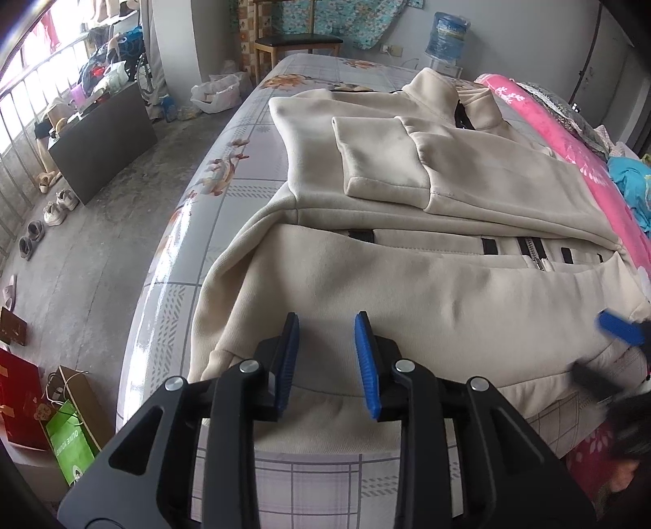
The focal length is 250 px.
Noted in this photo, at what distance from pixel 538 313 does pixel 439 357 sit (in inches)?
3.93

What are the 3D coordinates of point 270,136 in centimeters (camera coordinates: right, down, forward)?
(-5.9, -12.8, 23.5)

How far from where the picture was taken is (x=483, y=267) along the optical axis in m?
0.156

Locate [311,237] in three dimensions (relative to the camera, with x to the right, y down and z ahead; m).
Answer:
(-0.009, -0.013, 0.148)

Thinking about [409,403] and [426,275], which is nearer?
[409,403]

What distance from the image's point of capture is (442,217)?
0.177 m

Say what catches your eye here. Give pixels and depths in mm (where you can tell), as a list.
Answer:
- pink blanket (570, 150)
- beige zip jacket (407, 195): 176 mm
- checked bedsheet (228, 195): 185 mm
- water bottle (447, 34)

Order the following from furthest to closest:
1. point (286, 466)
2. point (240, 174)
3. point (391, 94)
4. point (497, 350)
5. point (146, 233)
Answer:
point (146, 233)
point (391, 94)
point (240, 174)
point (497, 350)
point (286, 466)

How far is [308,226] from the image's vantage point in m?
0.157

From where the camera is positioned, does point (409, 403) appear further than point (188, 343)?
No

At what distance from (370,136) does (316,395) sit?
212mm

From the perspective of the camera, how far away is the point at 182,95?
3.874 feet

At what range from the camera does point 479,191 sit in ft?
0.641

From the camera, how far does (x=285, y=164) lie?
208 mm

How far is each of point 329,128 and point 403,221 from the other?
12.4 centimetres

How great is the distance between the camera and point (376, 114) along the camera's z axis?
0.245 meters

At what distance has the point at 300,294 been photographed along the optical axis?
0.436 ft

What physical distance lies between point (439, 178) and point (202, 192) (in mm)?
196
